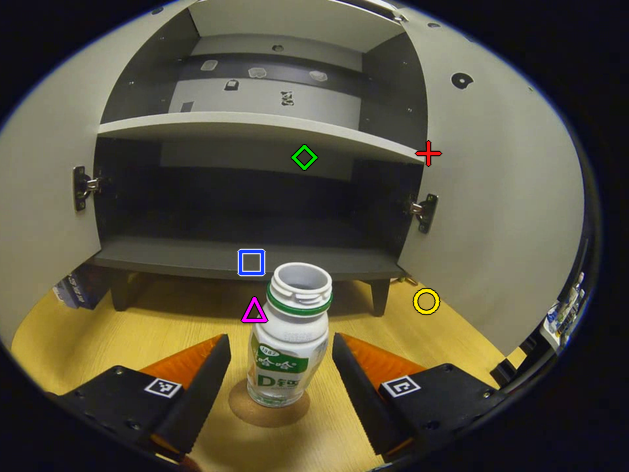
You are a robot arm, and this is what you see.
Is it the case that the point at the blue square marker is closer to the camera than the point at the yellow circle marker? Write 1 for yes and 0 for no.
1
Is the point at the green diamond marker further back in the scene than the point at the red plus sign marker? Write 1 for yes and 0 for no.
1
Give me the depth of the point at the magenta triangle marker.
0.321 m.
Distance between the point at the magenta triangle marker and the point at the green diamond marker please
0.381 m.
